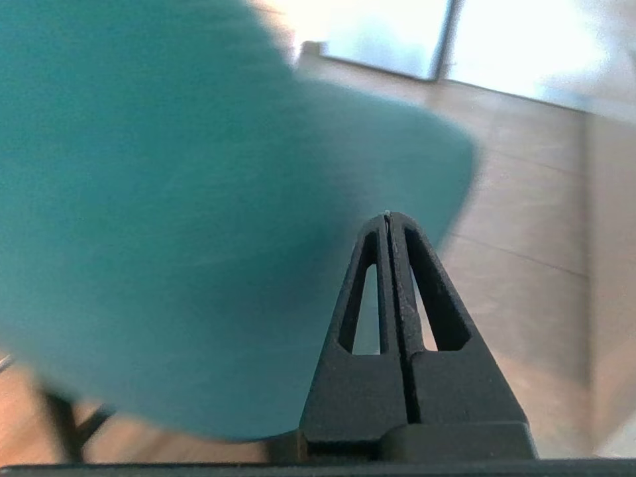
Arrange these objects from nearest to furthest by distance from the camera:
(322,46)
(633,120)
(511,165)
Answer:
1. (633,120)
2. (511,165)
3. (322,46)

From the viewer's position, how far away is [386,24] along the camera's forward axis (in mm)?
1942

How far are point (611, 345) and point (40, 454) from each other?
3.360 ft

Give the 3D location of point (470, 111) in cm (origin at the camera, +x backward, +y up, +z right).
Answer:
(-178.8, 54.9, 66.4)

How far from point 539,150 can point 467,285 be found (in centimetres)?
81.3

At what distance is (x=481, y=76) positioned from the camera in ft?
6.347

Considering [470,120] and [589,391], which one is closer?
[589,391]

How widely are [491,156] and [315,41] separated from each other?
46.40 inches

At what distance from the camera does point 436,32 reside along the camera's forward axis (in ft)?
6.096

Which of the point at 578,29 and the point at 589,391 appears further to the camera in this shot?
the point at 578,29

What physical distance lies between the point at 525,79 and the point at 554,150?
0.486 meters

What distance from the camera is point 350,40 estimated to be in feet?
6.785

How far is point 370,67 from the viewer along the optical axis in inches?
82.81

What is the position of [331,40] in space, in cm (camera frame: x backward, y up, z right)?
(-211.8, 98.5, 7.4)

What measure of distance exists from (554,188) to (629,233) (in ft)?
1.935

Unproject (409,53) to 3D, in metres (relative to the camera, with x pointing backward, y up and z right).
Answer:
(-1.962, 0.868, 0.435)

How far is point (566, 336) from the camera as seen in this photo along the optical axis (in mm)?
942

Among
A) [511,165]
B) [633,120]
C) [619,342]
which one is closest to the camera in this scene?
[619,342]

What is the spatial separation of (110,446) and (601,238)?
115.9cm

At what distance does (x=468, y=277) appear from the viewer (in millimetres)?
1079

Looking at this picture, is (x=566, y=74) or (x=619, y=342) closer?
(x=619, y=342)

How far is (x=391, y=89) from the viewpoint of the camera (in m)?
1.908

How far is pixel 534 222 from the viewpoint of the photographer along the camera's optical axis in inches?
49.15
